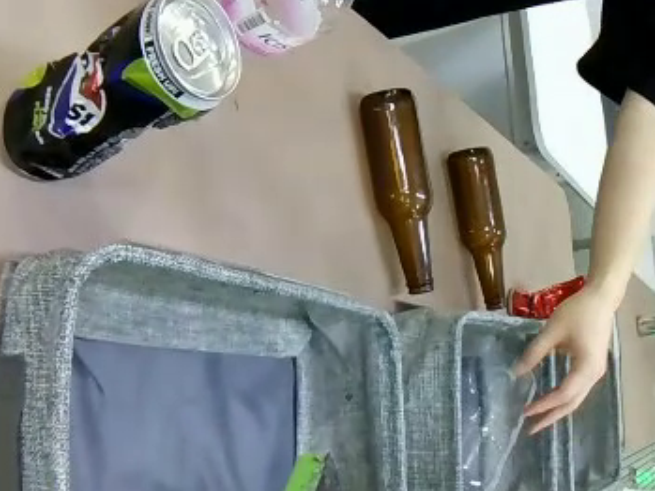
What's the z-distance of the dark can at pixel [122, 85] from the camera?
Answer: 28.6 centimeters
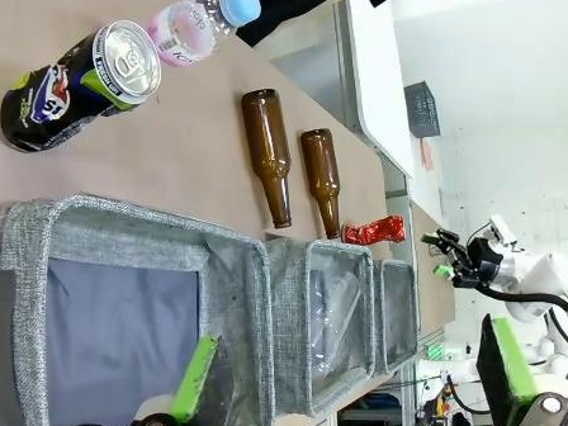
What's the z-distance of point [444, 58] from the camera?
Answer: 225.3 centimeters
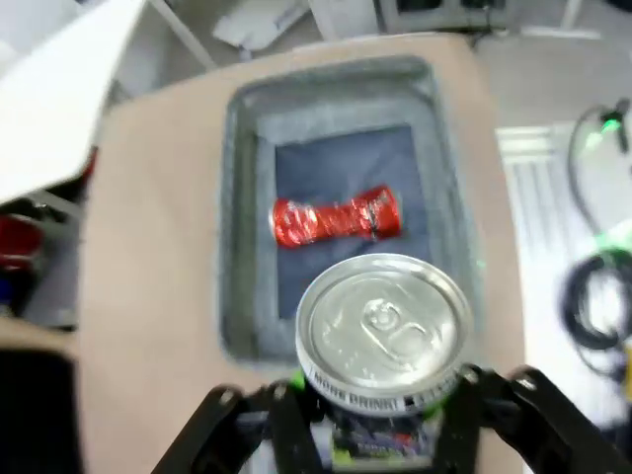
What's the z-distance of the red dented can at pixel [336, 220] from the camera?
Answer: 33.3 centimeters
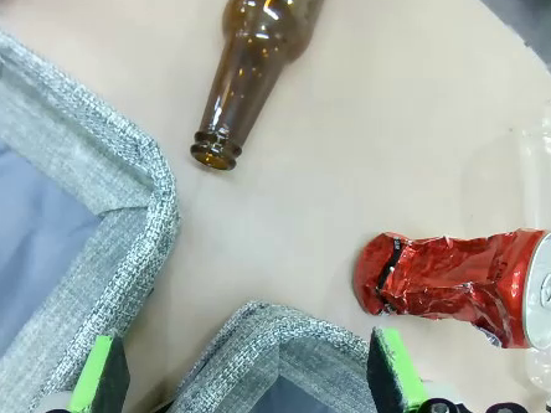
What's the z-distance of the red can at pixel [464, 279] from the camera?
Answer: 19.7 centimeters
